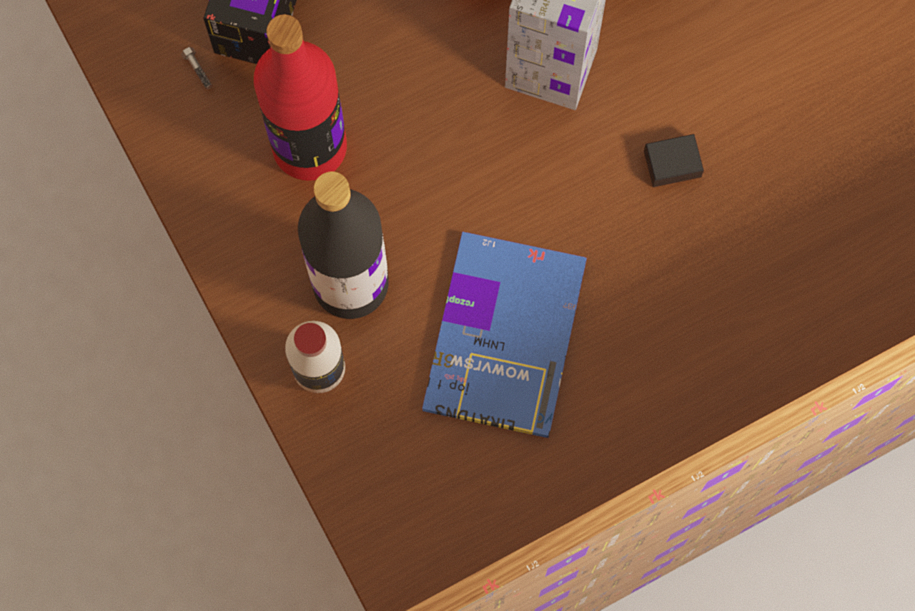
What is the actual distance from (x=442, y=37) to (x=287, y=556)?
0.800 m

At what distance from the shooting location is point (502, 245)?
2.018m

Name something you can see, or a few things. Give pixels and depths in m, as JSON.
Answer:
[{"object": "bottle", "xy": [343, 248], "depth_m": 1.811}, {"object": "bolt", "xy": [196, 66], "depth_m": 2.069}]

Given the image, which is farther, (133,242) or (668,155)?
(133,242)

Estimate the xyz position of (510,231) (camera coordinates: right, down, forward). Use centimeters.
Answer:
(5.3, -7.4, 203.5)

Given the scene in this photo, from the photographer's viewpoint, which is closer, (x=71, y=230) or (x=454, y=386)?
(x=454, y=386)

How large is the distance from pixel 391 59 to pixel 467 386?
0.354 m

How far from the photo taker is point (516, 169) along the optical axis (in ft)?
6.730

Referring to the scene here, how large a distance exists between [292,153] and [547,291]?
11.25 inches

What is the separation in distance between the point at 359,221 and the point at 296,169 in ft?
0.779

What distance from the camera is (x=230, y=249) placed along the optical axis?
2.031 metres

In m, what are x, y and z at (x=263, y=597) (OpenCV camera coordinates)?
(-0.246, 0.369, 2.570)

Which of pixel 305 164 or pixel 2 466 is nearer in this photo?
pixel 305 164

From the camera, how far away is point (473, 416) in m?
1.975

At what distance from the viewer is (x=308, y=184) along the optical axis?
80.62 inches

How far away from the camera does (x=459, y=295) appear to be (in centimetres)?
200.5

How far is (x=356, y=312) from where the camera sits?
198.9cm

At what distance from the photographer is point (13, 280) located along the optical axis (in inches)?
105.35
